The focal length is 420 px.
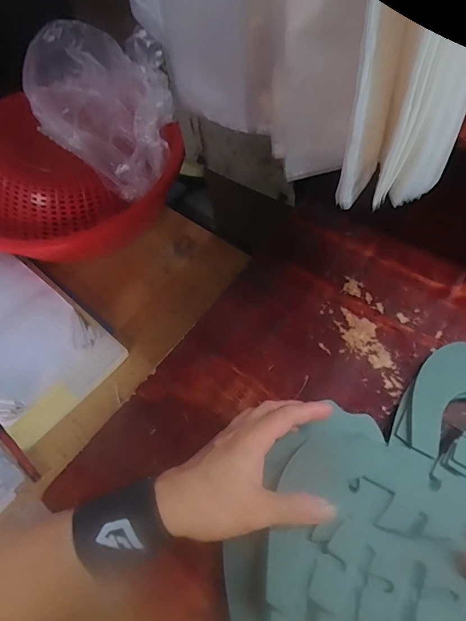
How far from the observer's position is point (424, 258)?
1.434ft

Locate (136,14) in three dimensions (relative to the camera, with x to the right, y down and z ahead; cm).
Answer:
(-10.4, -31.7, 45.1)

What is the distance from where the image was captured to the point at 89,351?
64.8 centimetres

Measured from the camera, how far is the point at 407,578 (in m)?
0.245

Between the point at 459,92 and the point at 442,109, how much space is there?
0.012 m

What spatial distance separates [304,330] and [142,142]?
17.09 inches

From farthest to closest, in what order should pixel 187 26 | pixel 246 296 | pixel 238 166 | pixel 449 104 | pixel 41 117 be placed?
pixel 41 117 > pixel 238 166 > pixel 246 296 > pixel 187 26 > pixel 449 104

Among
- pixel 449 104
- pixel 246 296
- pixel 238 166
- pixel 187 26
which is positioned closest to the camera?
pixel 449 104

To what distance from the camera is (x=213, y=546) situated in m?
0.317

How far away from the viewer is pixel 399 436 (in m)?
0.329

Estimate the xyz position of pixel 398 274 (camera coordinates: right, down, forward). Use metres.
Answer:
(0.170, -0.037, 0.431)

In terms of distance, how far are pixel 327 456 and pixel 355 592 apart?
0.090m

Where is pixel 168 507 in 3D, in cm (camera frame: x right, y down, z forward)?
(-4.1, 12.4, 26.5)

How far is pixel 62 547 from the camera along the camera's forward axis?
0.260m

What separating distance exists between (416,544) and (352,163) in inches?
9.64

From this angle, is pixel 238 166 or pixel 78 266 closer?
pixel 238 166

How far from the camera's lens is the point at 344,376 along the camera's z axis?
38.3 centimetres

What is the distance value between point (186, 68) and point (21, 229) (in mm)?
420

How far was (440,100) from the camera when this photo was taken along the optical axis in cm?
25.7

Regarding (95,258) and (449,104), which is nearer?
(449,104)

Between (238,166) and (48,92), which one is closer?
(238,166)

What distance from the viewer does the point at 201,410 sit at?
1.239 ft

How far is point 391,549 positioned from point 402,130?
0.261 metres
